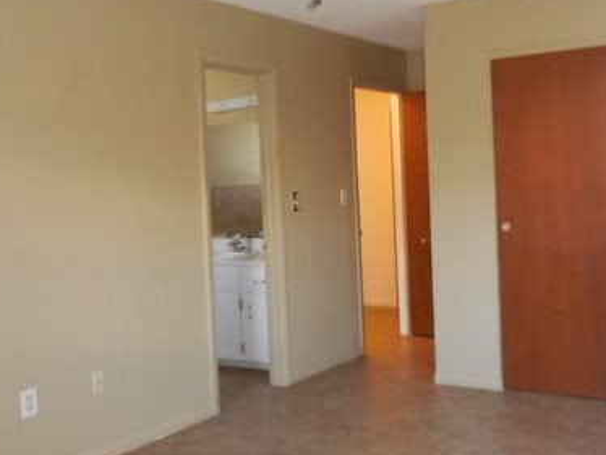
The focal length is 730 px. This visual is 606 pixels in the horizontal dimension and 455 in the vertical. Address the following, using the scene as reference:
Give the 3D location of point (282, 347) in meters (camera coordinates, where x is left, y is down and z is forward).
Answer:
(0.12, 0.76, 4.67)

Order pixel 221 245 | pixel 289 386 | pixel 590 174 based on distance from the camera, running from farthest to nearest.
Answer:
pixel 221 245
pixel 289 386
pixel 590 174

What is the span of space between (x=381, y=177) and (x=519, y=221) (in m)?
3.11

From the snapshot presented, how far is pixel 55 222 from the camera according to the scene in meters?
3.35

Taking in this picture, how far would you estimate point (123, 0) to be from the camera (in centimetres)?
364

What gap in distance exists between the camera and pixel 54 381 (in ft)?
11.0

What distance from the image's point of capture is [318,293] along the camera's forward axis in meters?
4.95

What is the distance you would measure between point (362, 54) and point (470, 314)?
2168 mm

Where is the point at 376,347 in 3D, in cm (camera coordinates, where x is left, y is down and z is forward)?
(-58, 93, 563)

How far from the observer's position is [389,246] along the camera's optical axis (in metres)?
7.24

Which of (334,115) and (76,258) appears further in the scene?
(334,115)

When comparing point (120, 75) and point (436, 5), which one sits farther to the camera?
point (436, 5)

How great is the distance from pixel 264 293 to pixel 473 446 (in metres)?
1.85

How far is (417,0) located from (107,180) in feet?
6.75

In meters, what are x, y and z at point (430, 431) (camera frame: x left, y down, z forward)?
(-0.65, 1.04, 3.71)

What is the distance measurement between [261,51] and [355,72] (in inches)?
42.5

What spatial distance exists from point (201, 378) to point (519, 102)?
238cm

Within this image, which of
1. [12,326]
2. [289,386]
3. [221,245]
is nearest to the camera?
[12,326]

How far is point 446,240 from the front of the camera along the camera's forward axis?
4420mm

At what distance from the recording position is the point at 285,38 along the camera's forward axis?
4.65 m

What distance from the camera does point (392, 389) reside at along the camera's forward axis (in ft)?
14.7

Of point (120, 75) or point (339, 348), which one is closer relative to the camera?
point (120, 75)

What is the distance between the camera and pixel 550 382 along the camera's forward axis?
13.6 ft
